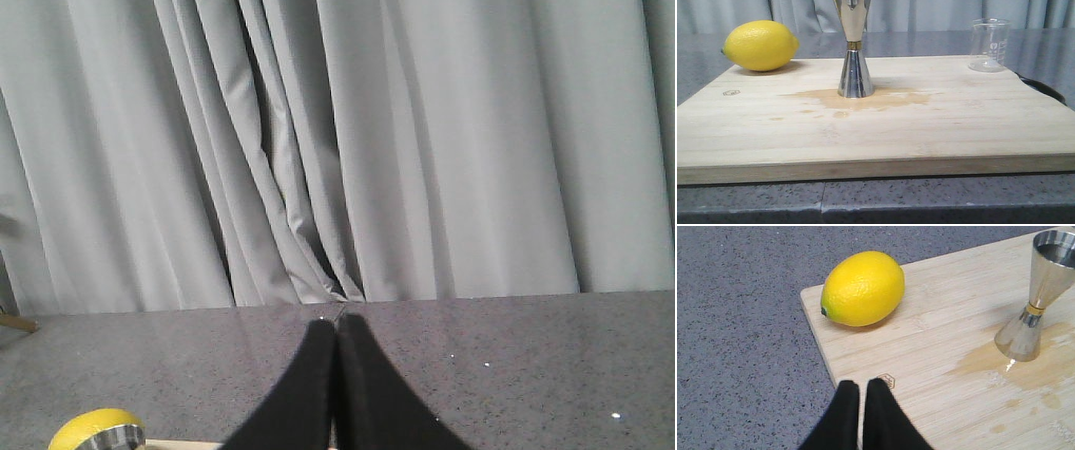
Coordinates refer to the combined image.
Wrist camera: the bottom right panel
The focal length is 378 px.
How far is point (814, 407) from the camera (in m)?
0.329
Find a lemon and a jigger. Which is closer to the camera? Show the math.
Lemon: at (863, 288), depth ~ 33.2 cm
Jigger: at (1048, 294), depth ~ 30.0 cm
Comparison: 30.0 < 33.2
Closer: jigger
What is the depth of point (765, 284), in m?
0.436
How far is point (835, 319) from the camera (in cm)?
34.6
